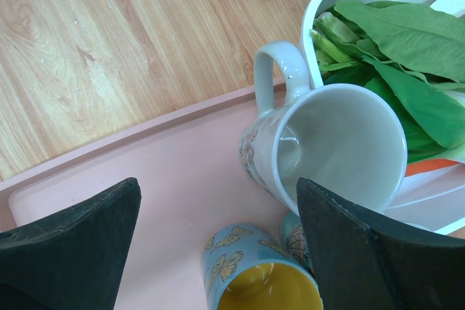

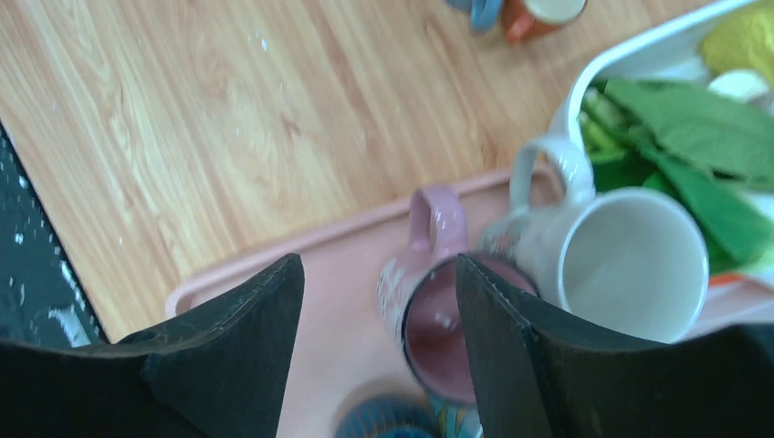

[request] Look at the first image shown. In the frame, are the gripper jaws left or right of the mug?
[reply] Left.
